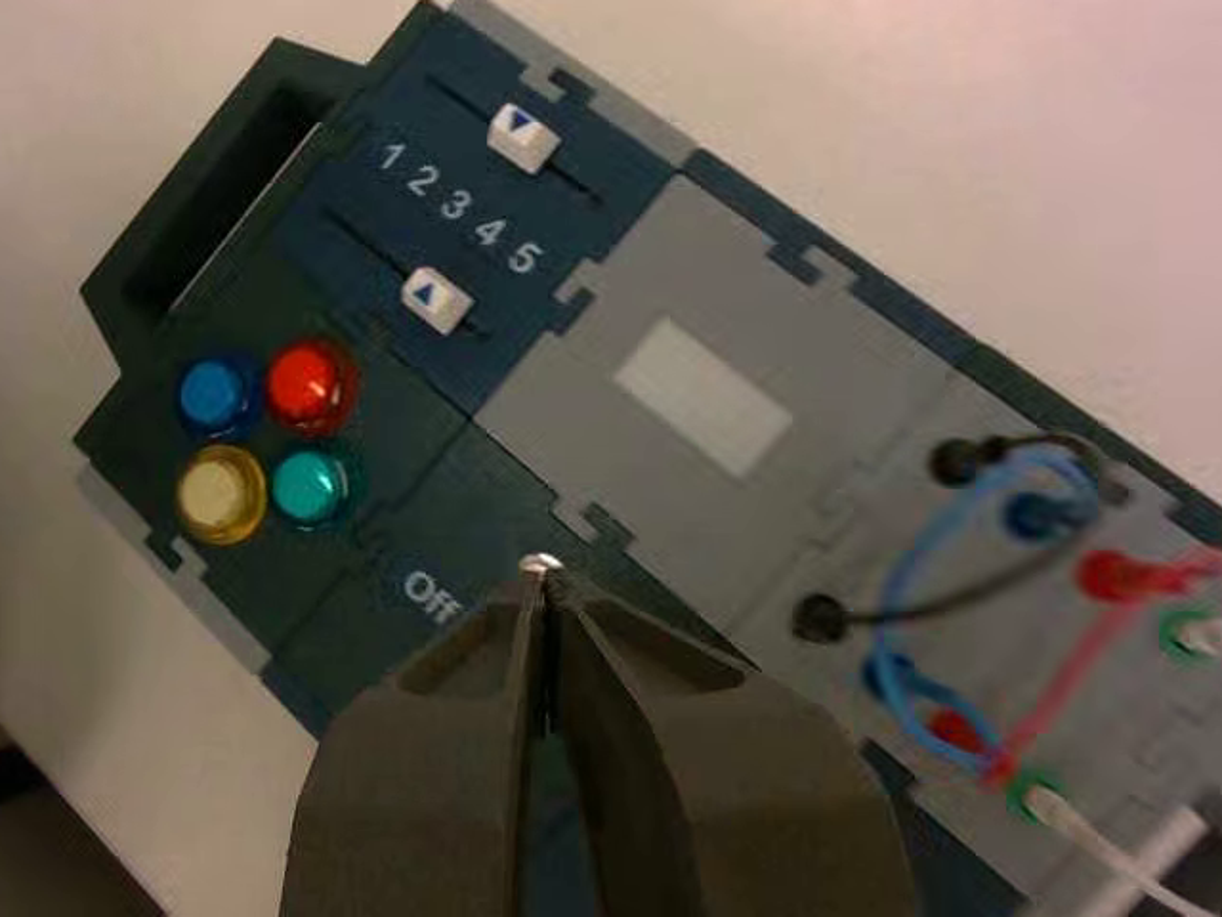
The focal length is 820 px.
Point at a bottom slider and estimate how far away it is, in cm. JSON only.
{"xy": [438, 298], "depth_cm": 24.2}
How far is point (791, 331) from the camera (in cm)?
23.3
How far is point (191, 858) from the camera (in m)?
0.347
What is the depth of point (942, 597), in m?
0.216
